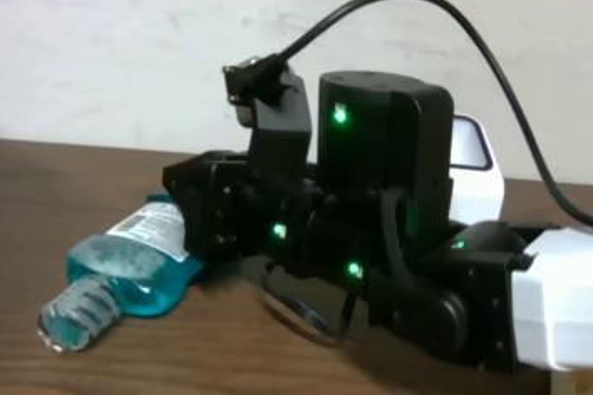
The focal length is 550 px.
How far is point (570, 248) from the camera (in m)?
0.252
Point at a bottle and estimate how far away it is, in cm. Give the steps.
Location: (129, 265)
Opposite edges: (87, 238), (137, 315)
Apparent span = √((137 - 87)² + (315 - 238)²) = 92 px
True span ≈ 6.2 cm
Distance = focal length × true span / apparent span = 550 × 6.2 / 92 = 37.1 cm
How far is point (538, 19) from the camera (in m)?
0.590
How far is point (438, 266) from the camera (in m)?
0.268
